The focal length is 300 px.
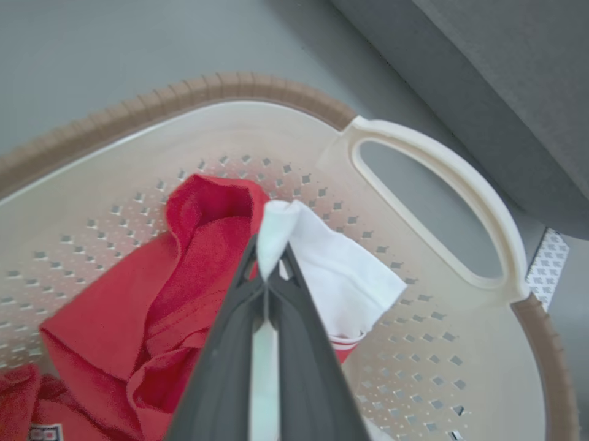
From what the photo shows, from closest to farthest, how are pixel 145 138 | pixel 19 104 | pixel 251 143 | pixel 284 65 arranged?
pixel 145 138
pixel 251 143
pixel 19 104
pixel 284 65

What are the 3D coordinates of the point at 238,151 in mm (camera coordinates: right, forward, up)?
(-28, 147, 34)

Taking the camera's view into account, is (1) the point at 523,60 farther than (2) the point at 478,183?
Yes

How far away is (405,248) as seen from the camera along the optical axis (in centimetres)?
15.3

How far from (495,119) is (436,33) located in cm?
9.1

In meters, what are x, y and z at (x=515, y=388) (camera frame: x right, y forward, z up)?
(0.098, 0.142, -0.075)

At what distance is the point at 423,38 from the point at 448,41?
0.073ft

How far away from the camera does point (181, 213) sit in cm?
17.5

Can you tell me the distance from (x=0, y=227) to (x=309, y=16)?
1.211ft

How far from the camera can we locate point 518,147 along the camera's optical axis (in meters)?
0.280

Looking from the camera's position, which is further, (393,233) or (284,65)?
(284,65)

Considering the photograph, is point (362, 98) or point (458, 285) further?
point (362, 98)

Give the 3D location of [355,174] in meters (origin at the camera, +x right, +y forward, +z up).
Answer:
(0.028, 0.141, 0.021)

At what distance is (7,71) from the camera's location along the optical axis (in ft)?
0.736

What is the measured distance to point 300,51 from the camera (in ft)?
1.089

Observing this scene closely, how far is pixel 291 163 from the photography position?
5.98 inches

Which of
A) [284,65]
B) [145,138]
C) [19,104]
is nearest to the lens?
[145,138]

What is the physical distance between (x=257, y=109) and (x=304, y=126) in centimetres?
2.2

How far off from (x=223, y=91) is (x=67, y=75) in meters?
0.234

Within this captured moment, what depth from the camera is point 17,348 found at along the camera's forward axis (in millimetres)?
144

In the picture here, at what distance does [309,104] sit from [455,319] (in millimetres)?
124

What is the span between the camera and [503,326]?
14.1 cm

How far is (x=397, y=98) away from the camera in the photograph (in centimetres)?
34.7
